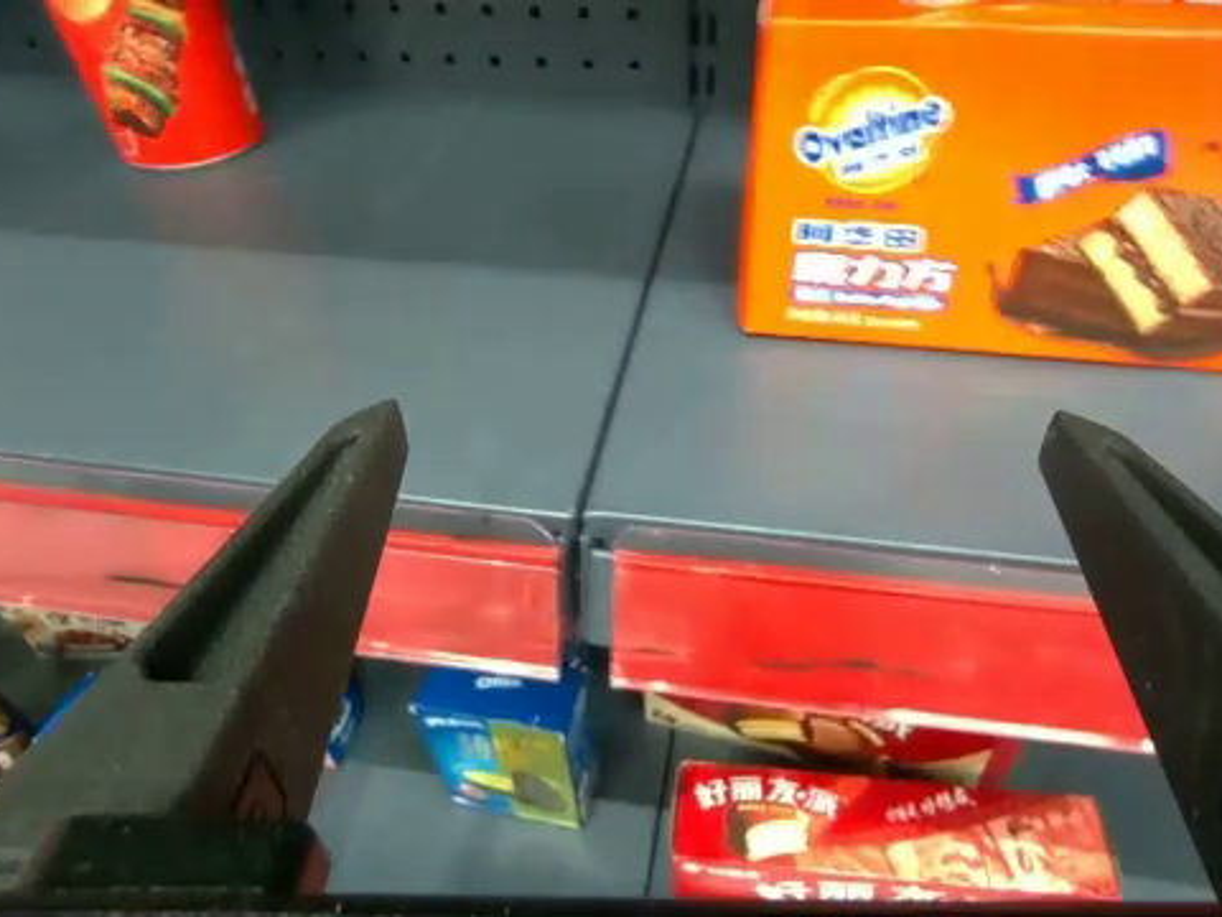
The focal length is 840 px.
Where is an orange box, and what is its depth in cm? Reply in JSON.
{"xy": [1067, 179], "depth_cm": 22.3}
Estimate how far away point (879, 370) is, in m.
0.260
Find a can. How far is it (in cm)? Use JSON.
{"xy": [151, 47], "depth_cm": 34.9}
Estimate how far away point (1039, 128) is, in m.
0.214
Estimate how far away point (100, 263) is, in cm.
31.9
